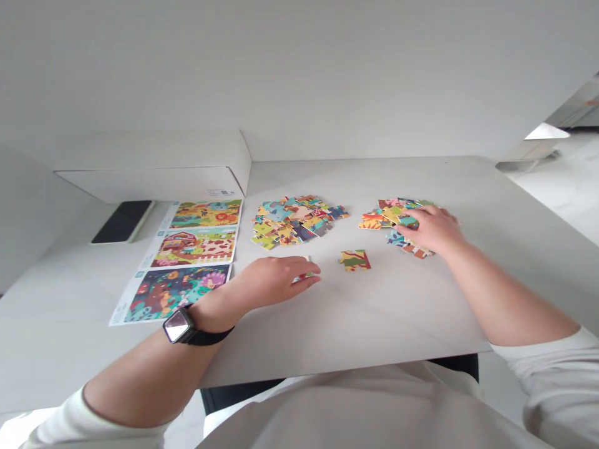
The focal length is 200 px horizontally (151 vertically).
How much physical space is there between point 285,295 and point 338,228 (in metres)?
0.244

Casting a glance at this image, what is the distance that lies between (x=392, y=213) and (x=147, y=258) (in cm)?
56.3

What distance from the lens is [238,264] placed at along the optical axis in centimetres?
42.1

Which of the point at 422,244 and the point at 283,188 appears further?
the point at 283,188

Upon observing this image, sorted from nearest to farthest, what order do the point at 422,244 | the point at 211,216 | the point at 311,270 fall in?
the point at 311,270, the point at 422,244, the point at 211,216

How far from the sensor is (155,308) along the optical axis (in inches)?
14.85

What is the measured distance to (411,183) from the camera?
57.2 centimetres

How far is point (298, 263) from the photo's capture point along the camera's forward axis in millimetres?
304

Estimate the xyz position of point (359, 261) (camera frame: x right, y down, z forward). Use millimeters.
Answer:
(128, 103, 397)

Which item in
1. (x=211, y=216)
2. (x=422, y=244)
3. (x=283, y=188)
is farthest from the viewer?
(x=283, y=188)

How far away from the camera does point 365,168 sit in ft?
2.109

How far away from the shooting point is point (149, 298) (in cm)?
39.1

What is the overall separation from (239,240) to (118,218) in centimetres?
33.1

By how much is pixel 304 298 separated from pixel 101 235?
0.516m

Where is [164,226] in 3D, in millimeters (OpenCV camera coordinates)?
(-317, 7, 518)

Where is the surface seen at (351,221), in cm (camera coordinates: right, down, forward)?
(13.1, -0.9, 47.6)

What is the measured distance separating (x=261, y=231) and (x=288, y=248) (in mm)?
79

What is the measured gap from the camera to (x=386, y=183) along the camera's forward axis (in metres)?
0.577

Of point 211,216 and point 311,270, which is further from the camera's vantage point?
point 211,216

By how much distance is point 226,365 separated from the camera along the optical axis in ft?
0.977

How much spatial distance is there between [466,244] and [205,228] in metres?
0.555

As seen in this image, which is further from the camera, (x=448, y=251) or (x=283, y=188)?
(x=283, y=188)

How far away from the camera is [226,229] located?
0.492 meters
